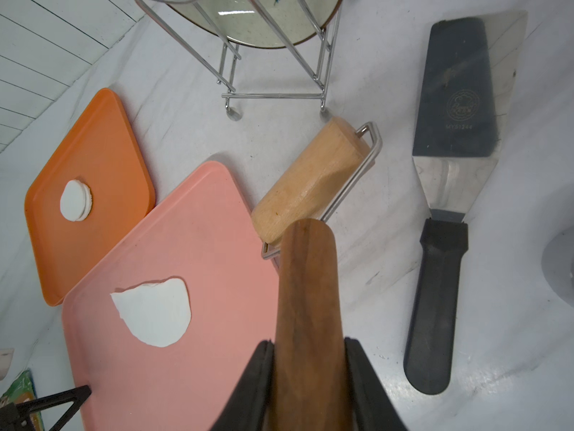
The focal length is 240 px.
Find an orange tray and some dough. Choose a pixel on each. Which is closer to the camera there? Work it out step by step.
Orange tray: at (96, 156), depth ≈ 39.2 cm
Dough: at (154, 309), depth ≈ 32.1 cm
Comparison: 32.1 < 39.2
Closer: dough
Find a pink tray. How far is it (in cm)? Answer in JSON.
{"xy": [158, 388], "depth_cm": 31.3}
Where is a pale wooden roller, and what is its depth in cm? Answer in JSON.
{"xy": [300, 196], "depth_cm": 18.0}
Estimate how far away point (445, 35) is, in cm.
20.5
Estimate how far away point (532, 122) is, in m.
0.183
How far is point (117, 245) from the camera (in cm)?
35.0
